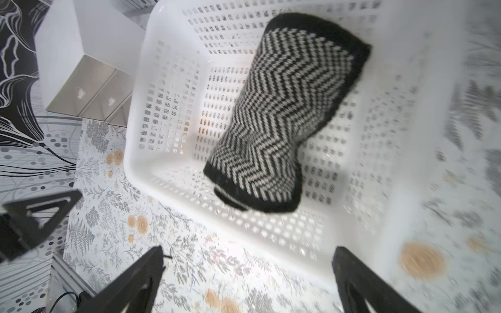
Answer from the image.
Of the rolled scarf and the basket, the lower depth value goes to the rolled scarf.
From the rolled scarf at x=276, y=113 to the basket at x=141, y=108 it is 8.9 inches.
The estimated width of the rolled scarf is 4.2 inches.
